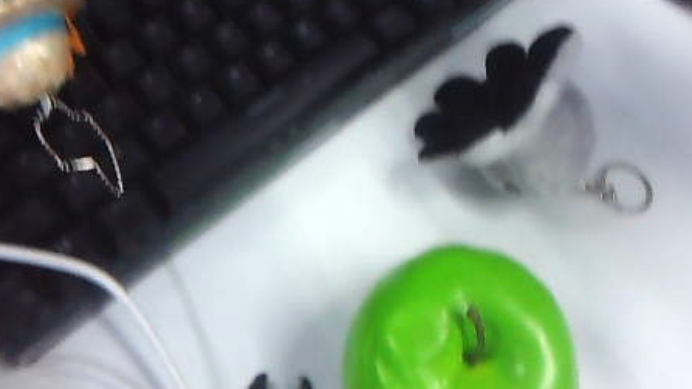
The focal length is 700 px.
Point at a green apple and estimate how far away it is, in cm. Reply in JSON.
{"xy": [459, 352], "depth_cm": 22.5}
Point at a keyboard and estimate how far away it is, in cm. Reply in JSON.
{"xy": [250, 14], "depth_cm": 31.4}
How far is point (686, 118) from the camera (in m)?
0.360
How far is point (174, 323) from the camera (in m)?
0.285
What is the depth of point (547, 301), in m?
0.233
